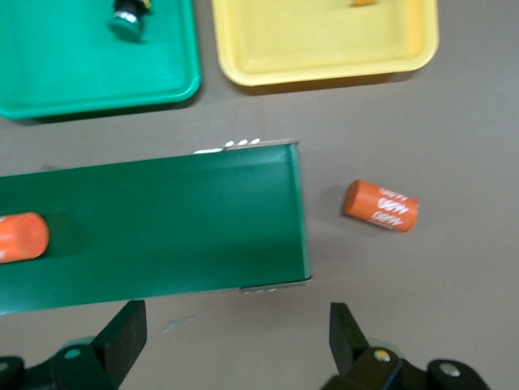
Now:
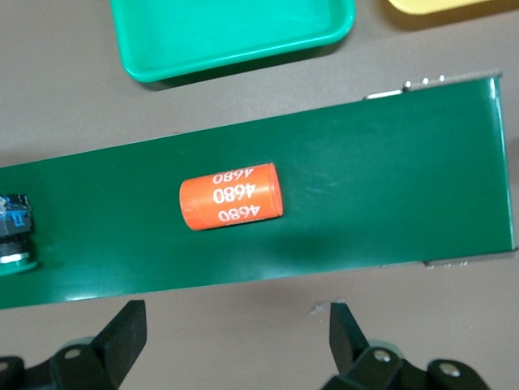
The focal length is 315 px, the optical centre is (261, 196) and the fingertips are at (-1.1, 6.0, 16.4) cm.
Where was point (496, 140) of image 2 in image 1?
[295, 193]
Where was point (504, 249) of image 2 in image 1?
[300, 279]
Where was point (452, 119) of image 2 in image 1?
[260, 174]
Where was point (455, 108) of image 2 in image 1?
[262, 166]
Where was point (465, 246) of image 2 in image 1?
[271, 276]
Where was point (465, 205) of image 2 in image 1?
[270, 244]
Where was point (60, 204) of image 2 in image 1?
out of view
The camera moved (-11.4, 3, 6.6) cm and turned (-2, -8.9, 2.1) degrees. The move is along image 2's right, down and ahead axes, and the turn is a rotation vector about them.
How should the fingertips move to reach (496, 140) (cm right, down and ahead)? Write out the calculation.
Same point in image 1: (295, 193)
Lens distortion: small
Without the rotation = (295, 193) rotated by (2, 8.9, -2.1) degrees = (345, 180)
Parallax in x = 345 - 496 = -151 px
Pixels from centre = 345 - 261 = 84 px
Depth = (focal length × move right - pixels from centre × move ahead) / parallax = (315 × (-11.4) - 84 × 6.6) / (-151) = (-3591 - 554.4) / (-151) = -4145.4 / (-151) = 27.5 cm
Right of the camera ≈ 20.8 cm
Down from the camera ≈ -4.9 cm
Offset = (right, down, depth) - fingertips = (20.8, -4.9, 27.5) - (-1.1, 6.0, 16.4) = (21.9, -10.9, 11.1) cm
If I closed now, would that point be between the fingertips? no
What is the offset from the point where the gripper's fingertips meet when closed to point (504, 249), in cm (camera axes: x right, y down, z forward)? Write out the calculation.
Same point in image 1: (300, 279)
Lens distortion: small
Without the rotation = (300, 279) rotated by (2, 8.9, -2.1) degrees = (353, 267)
Parallax in x = 353 - 504 = -151 px
Pixels from centre = 353 - 261 = 92 px
Depth = (focal length × move right - pixels from centre × move ahead) / parallax = (315 × (-11.4) - 92 × 6.6) / (-151) = (-3591 - 607.2) / (-151) = -4198.2 / (-151) = 27.8 cm
Right of the camera ≈ 21.8 cm
Down from the camera ≈ 4.8 cm
Offset = (right, down, depth) - fingertips = (21.8, 4.8, 27.8) - (-1.1, 6.0, 16.4) = (22.9, -1.2, 11.4) cm
If I closed now, would that point be between the fingertips? no
